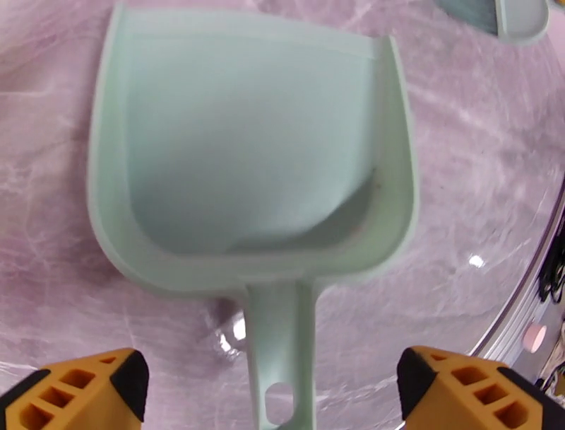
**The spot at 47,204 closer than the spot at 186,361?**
Yes

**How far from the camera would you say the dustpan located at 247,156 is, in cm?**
Approx. 13.1 centimetres

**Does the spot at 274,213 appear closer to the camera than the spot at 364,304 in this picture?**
Yes

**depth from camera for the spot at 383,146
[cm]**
Approx. 15.1 centimetres

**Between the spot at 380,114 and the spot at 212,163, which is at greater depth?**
The spot at 380,114

